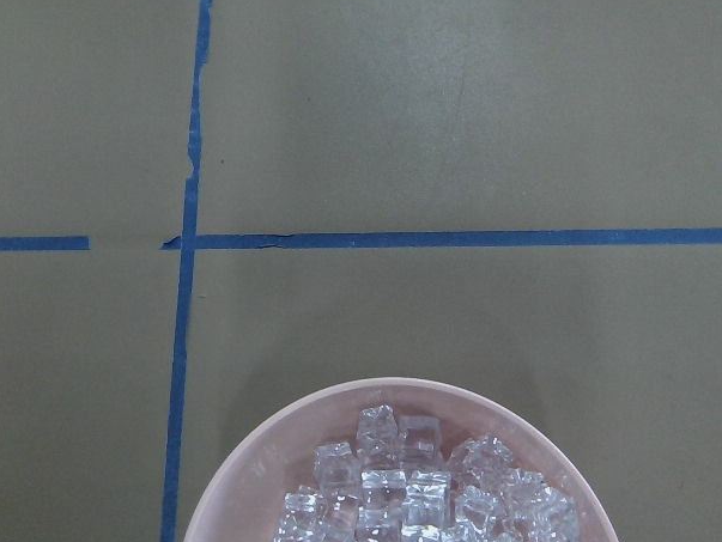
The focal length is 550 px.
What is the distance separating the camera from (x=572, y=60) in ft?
1.24

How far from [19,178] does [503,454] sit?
38.1 cm

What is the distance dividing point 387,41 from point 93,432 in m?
0.34

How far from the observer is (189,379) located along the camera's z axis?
36.8cm

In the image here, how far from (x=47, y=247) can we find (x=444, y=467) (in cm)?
31.0

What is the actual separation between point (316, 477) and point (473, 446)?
91mm

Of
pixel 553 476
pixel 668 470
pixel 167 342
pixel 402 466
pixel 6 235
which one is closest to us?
pixel 553 476

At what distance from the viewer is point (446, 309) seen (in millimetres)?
360

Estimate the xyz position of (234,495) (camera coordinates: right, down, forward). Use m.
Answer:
(-0.063, 0.112, 0.275)

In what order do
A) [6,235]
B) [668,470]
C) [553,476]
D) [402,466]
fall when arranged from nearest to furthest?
[553,476]
[402,466]
[668,470]
[6,235]

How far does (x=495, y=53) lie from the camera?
38.5 cm

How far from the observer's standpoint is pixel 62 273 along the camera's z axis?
0.39 metres

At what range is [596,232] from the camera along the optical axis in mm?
359

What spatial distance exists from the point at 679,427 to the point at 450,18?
1.013 feet

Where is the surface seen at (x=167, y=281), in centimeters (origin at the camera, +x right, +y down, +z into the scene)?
(-13.3, 0.7, 38.1)

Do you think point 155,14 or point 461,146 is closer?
point 461,146

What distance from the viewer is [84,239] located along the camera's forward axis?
39.2cm

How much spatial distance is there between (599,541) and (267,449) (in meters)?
0.16

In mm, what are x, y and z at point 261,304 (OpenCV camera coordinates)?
(-67, 23, 372)

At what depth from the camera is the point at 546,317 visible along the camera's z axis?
1.158 ft

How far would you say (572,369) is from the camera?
13.64 inches

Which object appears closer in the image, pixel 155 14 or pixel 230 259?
pixel 230 259

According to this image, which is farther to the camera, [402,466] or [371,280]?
[371,280]
